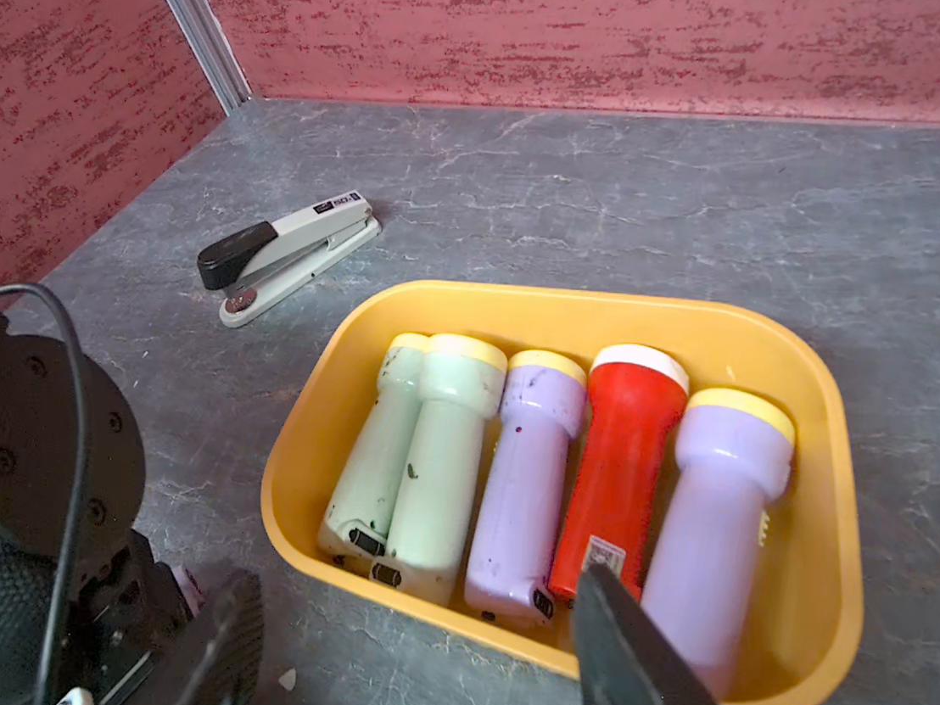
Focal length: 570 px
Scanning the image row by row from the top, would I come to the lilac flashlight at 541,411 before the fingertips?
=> Yep.
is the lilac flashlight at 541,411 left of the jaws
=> nope
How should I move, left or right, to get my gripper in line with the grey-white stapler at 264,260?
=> I'm going with left.
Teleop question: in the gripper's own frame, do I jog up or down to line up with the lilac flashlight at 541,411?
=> In the end effector's frame, the vertical direction toward the lilac flashlight at 541,411 is down.
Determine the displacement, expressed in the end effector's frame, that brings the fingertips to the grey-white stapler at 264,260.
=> In the tool frame, the offset from the fingertips to the grey-white stapler at 264,260 is 12.1 cm to the left, 10.4 cm down and 35.5 cm forward.
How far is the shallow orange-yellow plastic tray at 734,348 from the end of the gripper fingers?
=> The shallow orange-yellow plastic tray at 734,348 is 23.9 cm away.
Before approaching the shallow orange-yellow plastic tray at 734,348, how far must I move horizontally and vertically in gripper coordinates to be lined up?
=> The in-plane displacement from the gripper axis to the shallow orange-yellow plastic tray at 734,348 amounts to 15.4 cm to the right and 6.2 cm down.
